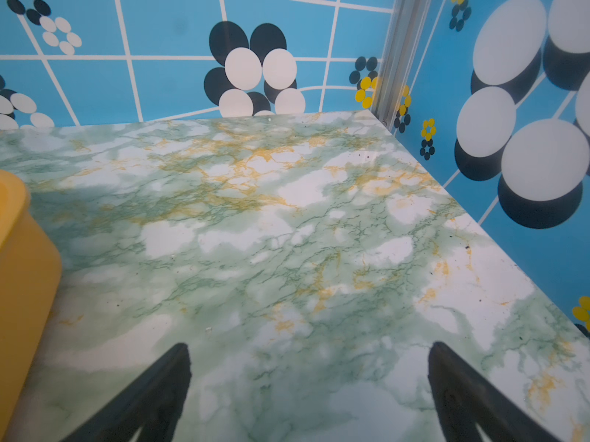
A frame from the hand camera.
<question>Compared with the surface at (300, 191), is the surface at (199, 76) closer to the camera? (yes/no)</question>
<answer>no</answer>
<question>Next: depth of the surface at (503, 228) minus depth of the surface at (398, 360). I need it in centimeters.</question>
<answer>13.1 cm</answer>
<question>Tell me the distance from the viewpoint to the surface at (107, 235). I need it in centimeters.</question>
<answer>21.9 cm</answer>
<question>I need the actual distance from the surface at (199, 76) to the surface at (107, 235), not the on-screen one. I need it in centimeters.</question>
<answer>26.7 cm</answer>
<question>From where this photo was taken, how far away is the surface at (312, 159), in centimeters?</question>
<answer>32.3 cm</answer>
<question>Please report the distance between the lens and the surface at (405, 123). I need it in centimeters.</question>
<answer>45.1 cm</answer>
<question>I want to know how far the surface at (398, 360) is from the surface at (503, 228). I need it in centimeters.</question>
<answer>23.9 cm</answer>
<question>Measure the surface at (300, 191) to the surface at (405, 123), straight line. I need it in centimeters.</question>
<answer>29.7 cm</answer>
